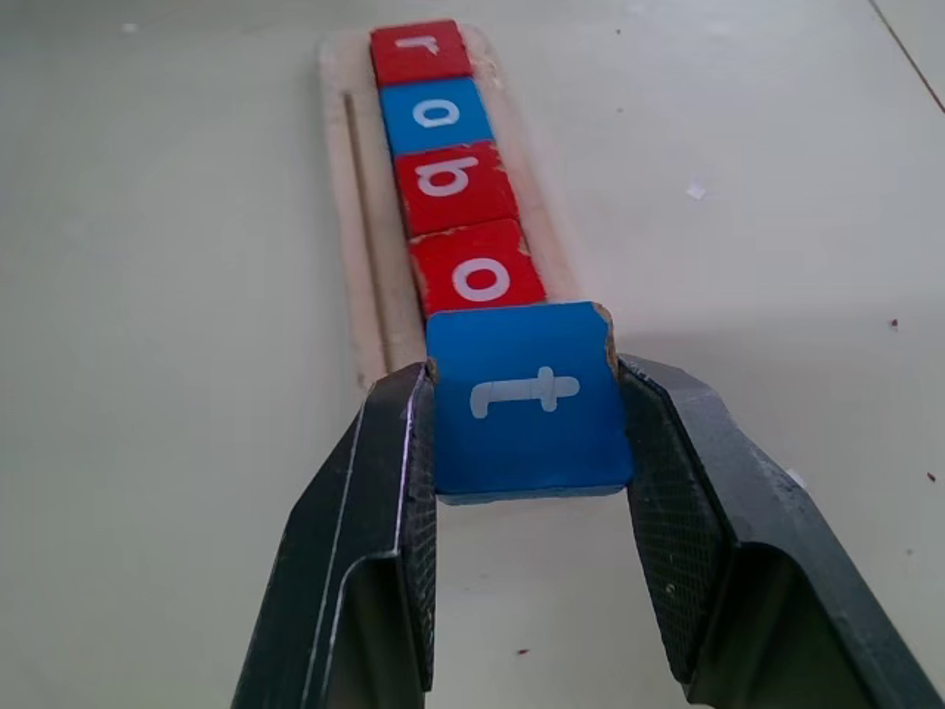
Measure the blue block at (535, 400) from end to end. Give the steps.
True size ≈ 2.9 cm
Endpoints: (435, 408), (620, 395)
Apparent size = sqrt((620 - 435)^2 + (408 - 395)^2) = 185 px
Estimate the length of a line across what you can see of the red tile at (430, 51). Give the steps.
True size ≈ 3.1 cm
Endpoints: (373, 58), (464, 47)
Apparent size = sqrt((464 - 373)^2 + (58 - 47)^2) = 92 px
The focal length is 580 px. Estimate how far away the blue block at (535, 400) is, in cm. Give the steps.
Depth = focal length * true size / apparent size = 580 * 2.9 / 185 = 9.1 cm
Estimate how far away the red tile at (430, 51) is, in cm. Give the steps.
Depth = focal length * true size / apparent size = 580 * 3.1 / 92 = 19.5 cm
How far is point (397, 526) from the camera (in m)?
0.061
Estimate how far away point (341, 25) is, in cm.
21.5
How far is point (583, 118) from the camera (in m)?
0.196
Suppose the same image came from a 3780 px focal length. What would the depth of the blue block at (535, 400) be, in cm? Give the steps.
Depth = focal length * true size / apparent size = 3780 * 2.9 / 185 = 59.3 cm
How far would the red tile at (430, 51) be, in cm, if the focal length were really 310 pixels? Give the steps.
Depth = focal length * true size / apparent size = 310 * 3.1 / 92 = 10.4 cm
